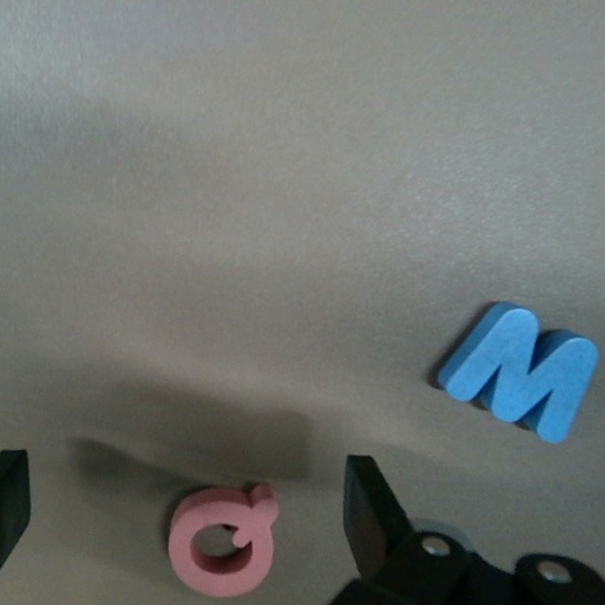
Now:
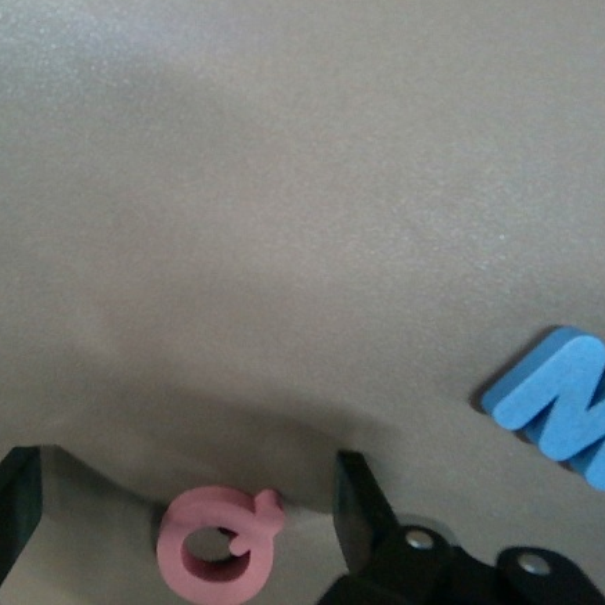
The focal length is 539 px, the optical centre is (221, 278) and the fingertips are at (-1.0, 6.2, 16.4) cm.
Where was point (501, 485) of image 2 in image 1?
[467, 450]
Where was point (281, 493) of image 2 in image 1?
[272, 485]
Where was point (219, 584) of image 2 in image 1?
[227, 576]
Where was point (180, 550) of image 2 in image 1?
[189, 548]
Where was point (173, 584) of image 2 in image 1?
[186, 580]
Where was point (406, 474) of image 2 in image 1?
[382, 453]
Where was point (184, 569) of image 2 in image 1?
[195, 565]
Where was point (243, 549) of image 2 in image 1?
[245, 541]
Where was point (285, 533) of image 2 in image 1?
[280, 520]
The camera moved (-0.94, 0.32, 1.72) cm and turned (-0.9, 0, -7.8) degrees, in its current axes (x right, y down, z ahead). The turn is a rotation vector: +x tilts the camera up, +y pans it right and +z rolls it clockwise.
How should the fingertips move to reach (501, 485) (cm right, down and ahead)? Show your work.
In image 1: (467, 450)
Lens distortion: small
Without the rotation = (467, 450) rotated by (0.9, 0, 7.8) degrees = (441, 472)
Shift in x = 441 − 501 = -60 px
Pixels from centre = 441 − 221 = 220 px
Depth = (focal length × move right − pixels from centre × move ahead) ÷ shift = (539 × (-0.94) − 220 × 1.72) ÷ (-60) = (-506.66 − 378.4) ÷ (-60) = -885.06 ÷ (-60) = 14.8 cm
Right of the camera = (x − centre x) × depth ÷ focal length = (501 − 221) × 14.8 ÷ 539 = 7.7 cm
Down from the camera = (y − centre y) × depth ÷ focal length = (485 − 278) × 14.8 ÷ 539 = 5.7 cm
From the fingertips = (right, down, depth) − fingertips = (7.7, 5.7, 14.8) − (-1.0, 6.2, 16.4) = (8.7, -0.5, -1.6) cm
Between the fingers? no
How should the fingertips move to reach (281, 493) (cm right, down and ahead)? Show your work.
In image 1: (272, 485)
Lens distortion: small
Without the rotation = (272, 485) rotated by (0.9, 0, 7.8) degrees = (244, 480)
Shift in x = 244 − 281 = -37 px
Pixels from centre = 244 − 221 = 23 px
Depth = (focal length × move right − pixels from centre × move ahead) ÷ shift = (539 × (-0.94) − 23 × 1.72) ÷ (-37) = (-506.66 − 39.56) ÷ (-37) = -546.22 ÷ (-37) = 14.8 cm
Right of the camera = (x − centre x) × depth ÷ focal length = (281 − 221) × 14.8 ÷ 539 = 1.6 cm
Down from the camera = (y − centre y) × depth ÷ focal length = (493 − 278) × 14.8 ÷ 539 = 5.9 cm
From the fingertips = (right, down, depth) − fingertips = (1.6, 5.9, 14.8) − (-1.0, 6.2, 16.4) = (2.6, -0.3, -1.6) cm
Between the fingers? maybe
